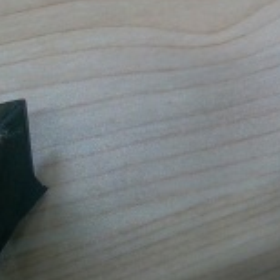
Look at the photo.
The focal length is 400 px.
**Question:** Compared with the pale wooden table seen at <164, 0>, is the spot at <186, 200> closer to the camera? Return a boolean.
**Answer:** true

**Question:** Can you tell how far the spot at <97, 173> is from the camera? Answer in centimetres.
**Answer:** The camera is 10.4 centimetres from the spot at <97, 173>.

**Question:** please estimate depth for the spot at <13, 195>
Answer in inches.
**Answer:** That's 3.3 inches.

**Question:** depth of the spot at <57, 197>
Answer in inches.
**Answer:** Around 4.0 inches.

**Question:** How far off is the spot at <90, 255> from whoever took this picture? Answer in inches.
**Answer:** Its depth is about 3.8 inches.

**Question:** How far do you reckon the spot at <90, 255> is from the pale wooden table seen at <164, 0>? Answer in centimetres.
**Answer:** Just about 7.9 centimetres.

